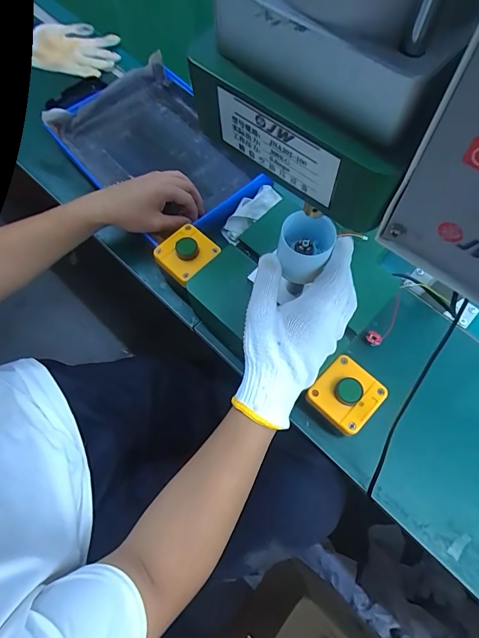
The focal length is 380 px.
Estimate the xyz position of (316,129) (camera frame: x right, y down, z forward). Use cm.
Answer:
(3.5, -8.7, 17.6)

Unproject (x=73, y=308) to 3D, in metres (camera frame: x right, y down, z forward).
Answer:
(-0.596, -0.037, 1.366)

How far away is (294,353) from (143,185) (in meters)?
0.305

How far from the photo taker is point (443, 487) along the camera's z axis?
439mm

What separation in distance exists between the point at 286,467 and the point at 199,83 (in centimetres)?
40.1

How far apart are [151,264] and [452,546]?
494 millimetres

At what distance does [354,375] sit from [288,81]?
320mm

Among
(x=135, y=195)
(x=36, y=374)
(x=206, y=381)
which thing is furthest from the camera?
(x=206, y=381)

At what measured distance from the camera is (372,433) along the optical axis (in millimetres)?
463

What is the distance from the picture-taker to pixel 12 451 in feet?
1.425

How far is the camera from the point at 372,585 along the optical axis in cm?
99.3

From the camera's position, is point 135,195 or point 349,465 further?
point 135,195

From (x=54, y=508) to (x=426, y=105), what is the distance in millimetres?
512

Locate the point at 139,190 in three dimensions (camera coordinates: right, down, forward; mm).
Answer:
(-130, -167, 495)

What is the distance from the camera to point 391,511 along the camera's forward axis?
0.428 m

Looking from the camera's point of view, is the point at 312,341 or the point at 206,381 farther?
the point at 206,381

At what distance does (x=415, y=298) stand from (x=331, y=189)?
39.5cm

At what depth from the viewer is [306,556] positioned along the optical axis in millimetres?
1023

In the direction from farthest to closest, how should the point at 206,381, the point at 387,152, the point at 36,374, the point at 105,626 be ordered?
1. the point at 206,381
2. the point at 36,374
3. the point at 105,626
4. the point at 387,152

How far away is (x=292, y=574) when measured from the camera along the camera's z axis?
3.390 feet

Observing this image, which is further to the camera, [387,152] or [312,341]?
[312,341]

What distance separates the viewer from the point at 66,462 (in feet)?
1.598

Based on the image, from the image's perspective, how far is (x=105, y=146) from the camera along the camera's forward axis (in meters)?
0.637
